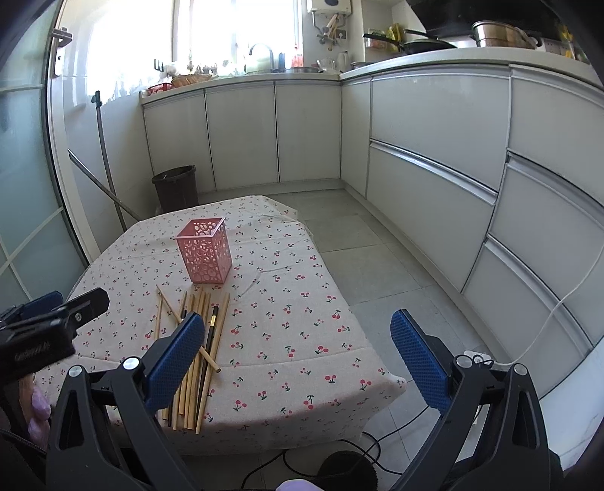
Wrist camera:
In terms of distance to the camera, between the dark bin located at (176, 187) and the pink basket located at (205, 250) the larger belongs to the dark bin.
In terms of distance to the camera, between the small counter located at (286, 339) and the grey tiled floor located at (362, 257) the larger belongs to the grey tiled floor.
In terms of distance to the camera, between the surface at (167, 156) and the surface at (118, 192) the larger belongs to the surface at (167, 156).
In terms of distance to the camera, between the surface at (444, 165) and the surface at (122, 224) the larger belongs to the surface at (122, 224).
In terms of distance to the camera, between the surface at (402, 227) and the surface at (221, 107) the larger belongs to the surface at (221, 107).
In camera coordinates, the surface at (439, 204) has a depth of 25.1 in.
The estimated distance from the dark bin located at (176, 187) to the grey tiled floor located at (362, 257) is 37.7 in.
